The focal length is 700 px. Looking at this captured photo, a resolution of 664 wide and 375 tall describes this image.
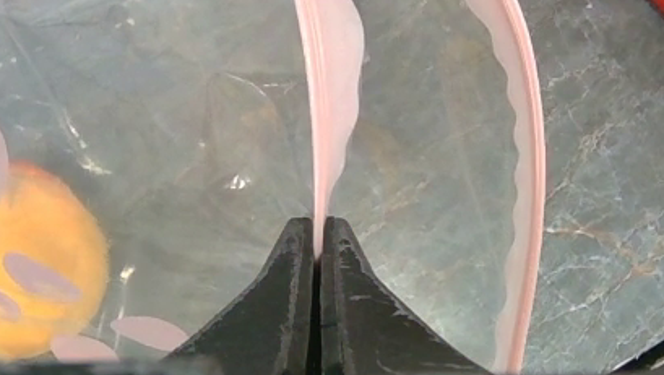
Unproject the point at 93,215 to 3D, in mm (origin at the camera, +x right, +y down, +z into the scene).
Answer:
(-121, 14, 355)

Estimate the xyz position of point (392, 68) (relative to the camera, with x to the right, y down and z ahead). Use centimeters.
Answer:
(3.3, -6.7, 39.1)

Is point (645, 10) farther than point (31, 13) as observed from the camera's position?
Yes

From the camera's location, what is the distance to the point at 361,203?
380mm

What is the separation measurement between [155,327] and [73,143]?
10.2cm

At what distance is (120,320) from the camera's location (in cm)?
35.3

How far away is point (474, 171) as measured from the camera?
39.4 cm

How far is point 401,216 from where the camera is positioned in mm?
384

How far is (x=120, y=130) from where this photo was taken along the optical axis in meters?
0.355

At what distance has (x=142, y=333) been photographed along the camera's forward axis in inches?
13.95

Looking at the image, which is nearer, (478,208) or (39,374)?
(39,374)

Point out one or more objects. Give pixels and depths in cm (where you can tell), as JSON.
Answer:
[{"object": "pink zipper strip", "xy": [327, 33]}, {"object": "bag", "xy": [114, 0], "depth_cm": 34.9}]

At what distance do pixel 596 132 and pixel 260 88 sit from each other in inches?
7.94

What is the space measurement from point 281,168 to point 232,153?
0.084 ft

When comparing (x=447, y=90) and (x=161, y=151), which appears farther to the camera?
(x=447, y=90)

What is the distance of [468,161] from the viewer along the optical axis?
0.393 meters

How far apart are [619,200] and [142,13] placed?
28.6 cm

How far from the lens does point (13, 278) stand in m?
0.342
